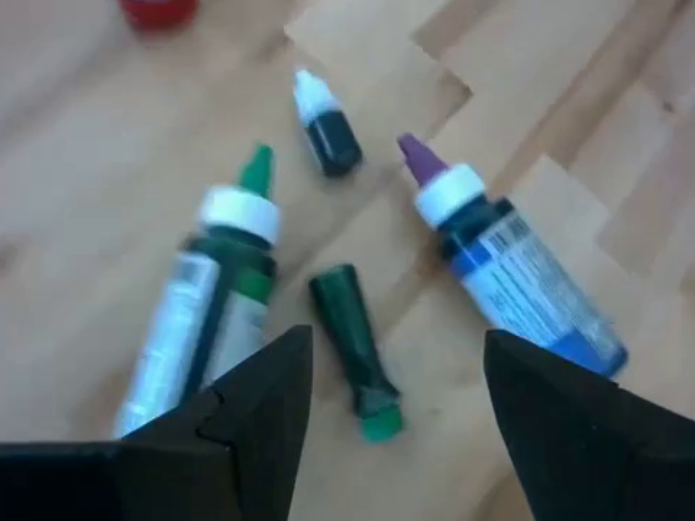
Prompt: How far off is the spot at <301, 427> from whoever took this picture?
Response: Approx. 92 mm.

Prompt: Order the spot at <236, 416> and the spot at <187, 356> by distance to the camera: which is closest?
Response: The spot at <236, 416>.

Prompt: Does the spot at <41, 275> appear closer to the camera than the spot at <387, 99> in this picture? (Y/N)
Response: Y.

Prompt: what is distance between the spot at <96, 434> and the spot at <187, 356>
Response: Approx. 55 mm.

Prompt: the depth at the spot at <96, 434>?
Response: Approx. 165 mm.

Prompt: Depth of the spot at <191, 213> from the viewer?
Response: Approx. 191 mm.

